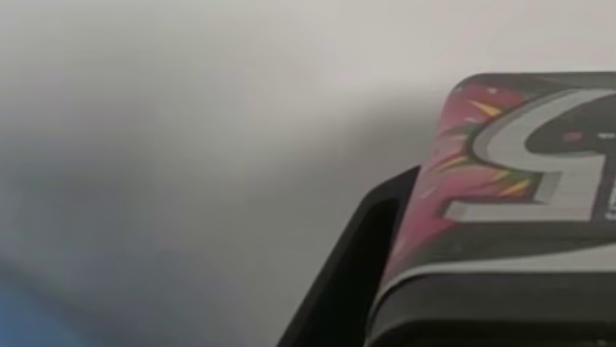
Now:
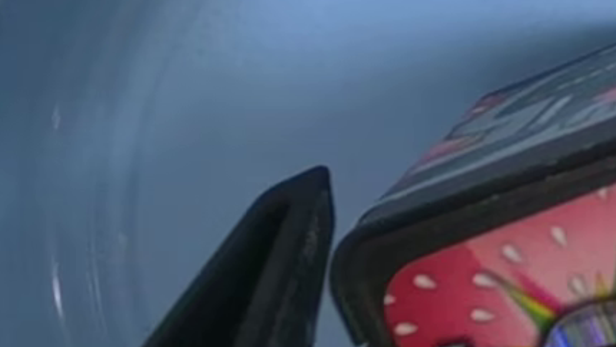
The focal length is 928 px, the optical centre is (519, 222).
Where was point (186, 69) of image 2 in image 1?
out of view
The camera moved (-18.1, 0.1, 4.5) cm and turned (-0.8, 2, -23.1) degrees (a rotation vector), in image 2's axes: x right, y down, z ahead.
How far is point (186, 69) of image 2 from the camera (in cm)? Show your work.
Match in image 1: out of view, so can't triangulate
Depth ≈ 16.3 cm
